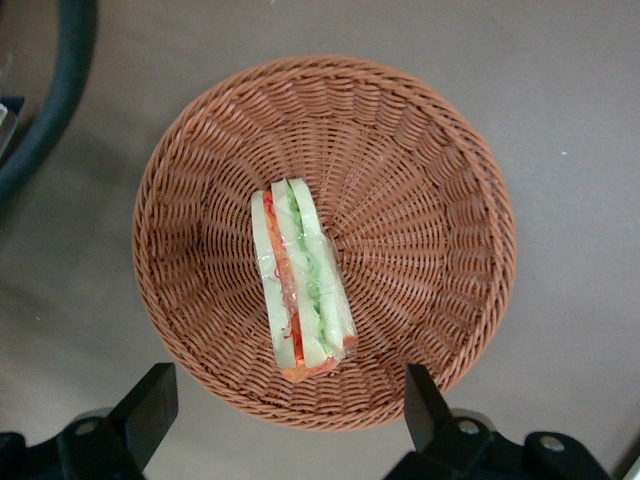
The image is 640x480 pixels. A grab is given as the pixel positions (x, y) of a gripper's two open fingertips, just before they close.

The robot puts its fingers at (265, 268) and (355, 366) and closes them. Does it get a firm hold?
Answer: No

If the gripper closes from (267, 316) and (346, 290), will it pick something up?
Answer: Yes

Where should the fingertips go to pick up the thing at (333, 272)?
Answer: [[248, 316], [367, 284]]

